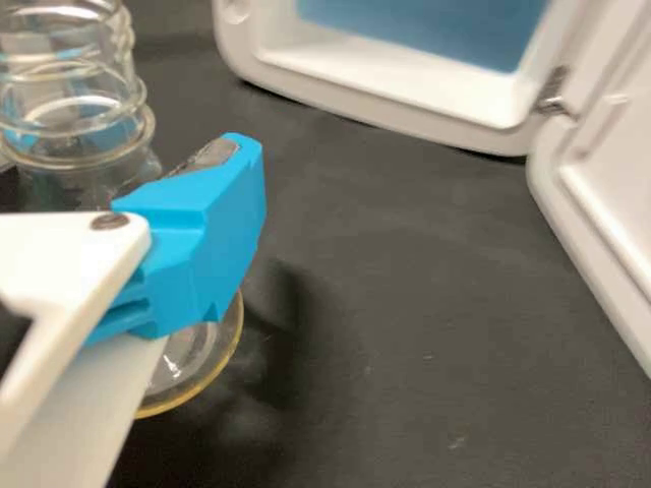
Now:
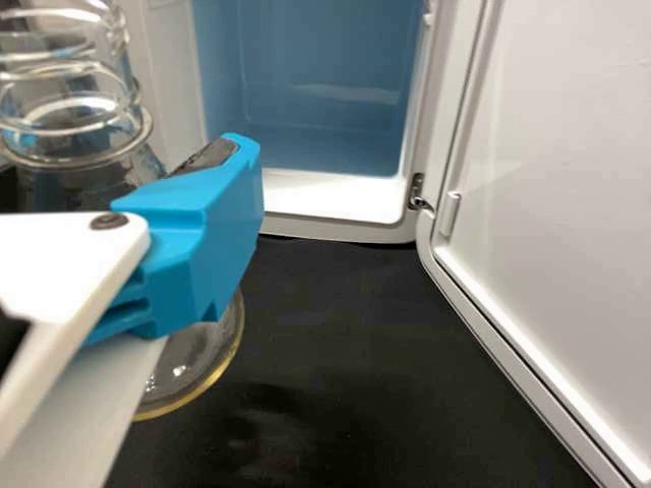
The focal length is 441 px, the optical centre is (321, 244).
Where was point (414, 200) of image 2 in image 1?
[545, 103]
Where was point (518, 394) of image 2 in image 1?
[633, 354]
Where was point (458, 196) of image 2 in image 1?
[625, 101]
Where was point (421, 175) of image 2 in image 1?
[565, 70]
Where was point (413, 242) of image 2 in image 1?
[524, 157]
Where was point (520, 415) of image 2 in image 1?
[634, 377]
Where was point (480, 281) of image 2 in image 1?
[619, 214]
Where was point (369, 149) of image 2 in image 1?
[481, 38]
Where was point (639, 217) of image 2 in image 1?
out of view
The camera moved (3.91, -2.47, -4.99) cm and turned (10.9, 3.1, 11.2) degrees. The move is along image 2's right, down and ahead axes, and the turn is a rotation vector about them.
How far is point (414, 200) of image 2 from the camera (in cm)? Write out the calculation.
In image 1: (545, 103)
Lens distortion: small
With the camera's turn undone = (545, 103) rotated by (-10.9, -3.1, -11.2) degrees = (485, 158)
Disparity in x = 485 - 414 = 71 px
Pixels from centre = 485 - 321 = 164 px
Depth = (focal length × move right - pixels from centre × move ahead) / disparity = (441 × 3.91 - 164 × (-4.99)) / 71 = (1724.31 - (-818.36)) / 71 = 2542.67 / 71 = 35.8 cm
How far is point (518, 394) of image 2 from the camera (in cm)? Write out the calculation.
In image 1: (633, 354)
Lens distortion: small
With the camera's turn undone = (633, 354) rotated by (-10.9, -3.1, -11.2) degrees = (637, 378)
Disparity in x = 637 - 518 = 119 px
Pixels from centre = 637 - 321 = 316 px
Depth = (focal length × move right - pixels from centre × move ahead) / disparity = (441 × 3.91 - 316 × (-4.99)) / 119 = (1724.31 - (-1576.84)) / 119 = 3301.15 / 119 = 27.7 cm
